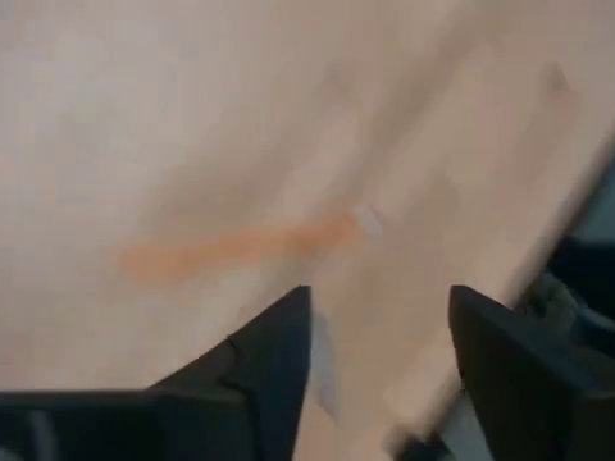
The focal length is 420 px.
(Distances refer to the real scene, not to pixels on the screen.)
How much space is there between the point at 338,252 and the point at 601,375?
0.245 m

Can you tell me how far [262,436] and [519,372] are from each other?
0.147ft

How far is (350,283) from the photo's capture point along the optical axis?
1.008 ft

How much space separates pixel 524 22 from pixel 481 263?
0.193 metres

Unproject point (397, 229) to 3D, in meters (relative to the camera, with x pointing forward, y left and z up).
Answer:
(0.310, -0.069, 0.000)

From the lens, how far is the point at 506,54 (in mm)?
309

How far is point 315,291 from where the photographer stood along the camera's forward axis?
0.302 meters

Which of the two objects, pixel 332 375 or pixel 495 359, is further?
pixel 332 375

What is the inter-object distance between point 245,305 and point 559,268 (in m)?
0.273

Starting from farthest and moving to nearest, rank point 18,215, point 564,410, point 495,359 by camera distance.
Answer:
point 18,215 > point 495,359 > point 564,410

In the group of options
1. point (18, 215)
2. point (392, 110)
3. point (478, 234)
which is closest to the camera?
point (18, 215)

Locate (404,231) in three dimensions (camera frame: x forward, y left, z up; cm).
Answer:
(31.1, -7.4, -0.1)

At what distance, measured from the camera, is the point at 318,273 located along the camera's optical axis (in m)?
0.300

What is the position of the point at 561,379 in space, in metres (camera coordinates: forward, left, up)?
(0.057, -0.037, -0.022)

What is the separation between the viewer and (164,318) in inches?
11.08

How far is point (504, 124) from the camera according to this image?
31.8 centimetres

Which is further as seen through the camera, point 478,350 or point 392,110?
point 392,110

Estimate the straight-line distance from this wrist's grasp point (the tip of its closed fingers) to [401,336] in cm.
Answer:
23.2

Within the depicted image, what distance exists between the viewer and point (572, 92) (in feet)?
1.075

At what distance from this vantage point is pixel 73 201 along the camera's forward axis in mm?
260

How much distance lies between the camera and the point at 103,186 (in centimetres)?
26.2

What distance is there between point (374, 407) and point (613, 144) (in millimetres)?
311

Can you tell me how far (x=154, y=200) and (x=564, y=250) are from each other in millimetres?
336

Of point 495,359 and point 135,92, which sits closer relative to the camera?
point 495,359

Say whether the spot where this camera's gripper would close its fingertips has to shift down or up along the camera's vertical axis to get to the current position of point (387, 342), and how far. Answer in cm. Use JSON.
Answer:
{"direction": "down", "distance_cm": 6.8}

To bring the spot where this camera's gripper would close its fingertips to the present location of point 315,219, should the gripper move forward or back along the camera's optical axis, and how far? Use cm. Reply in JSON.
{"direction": "forward", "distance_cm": 18.7}

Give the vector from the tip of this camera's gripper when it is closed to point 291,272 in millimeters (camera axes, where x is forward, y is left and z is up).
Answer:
(188, 31, -9)
